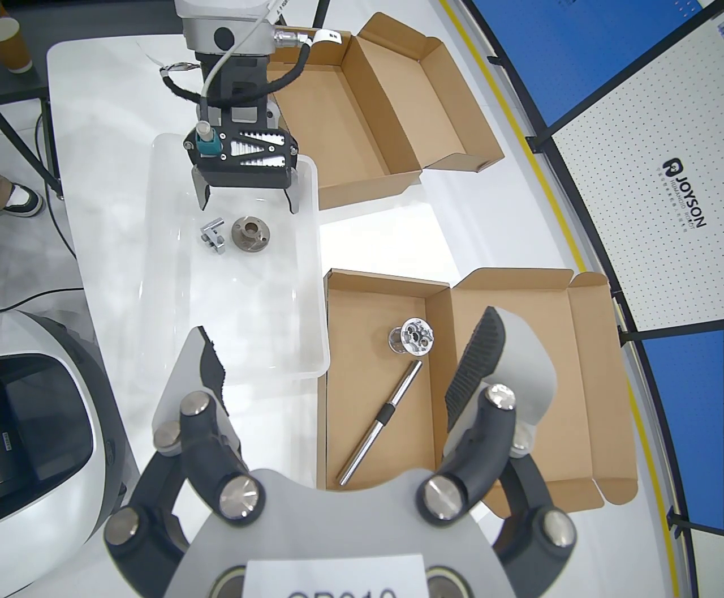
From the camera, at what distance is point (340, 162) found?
50.8cm

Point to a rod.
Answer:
(378,423)

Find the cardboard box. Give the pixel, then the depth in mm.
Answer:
[408,447], 426 mm

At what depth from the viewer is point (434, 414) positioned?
0.444 meters

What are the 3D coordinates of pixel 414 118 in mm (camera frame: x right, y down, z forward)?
(131, -370, 541)

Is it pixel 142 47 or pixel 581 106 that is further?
pixel 581 106

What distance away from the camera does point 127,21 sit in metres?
0.446

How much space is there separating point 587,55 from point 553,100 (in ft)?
0.937

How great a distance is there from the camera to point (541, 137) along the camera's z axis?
1758 mm

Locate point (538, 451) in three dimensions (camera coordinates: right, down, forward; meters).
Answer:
(0.277, 0.227, 0.386)

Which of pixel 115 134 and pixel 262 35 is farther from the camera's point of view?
pixel 115 134

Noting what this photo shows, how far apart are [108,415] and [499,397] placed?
34.83 inches

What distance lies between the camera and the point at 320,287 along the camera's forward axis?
35.7cm

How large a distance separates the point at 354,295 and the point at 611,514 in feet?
6.780

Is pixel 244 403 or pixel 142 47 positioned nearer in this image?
pixel 244 403

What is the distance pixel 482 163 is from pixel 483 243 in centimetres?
95.3

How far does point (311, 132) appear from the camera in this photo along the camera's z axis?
50.1cm

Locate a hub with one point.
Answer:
[411,336]

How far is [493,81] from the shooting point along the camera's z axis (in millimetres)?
1801

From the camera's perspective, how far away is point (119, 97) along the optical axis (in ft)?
1.265
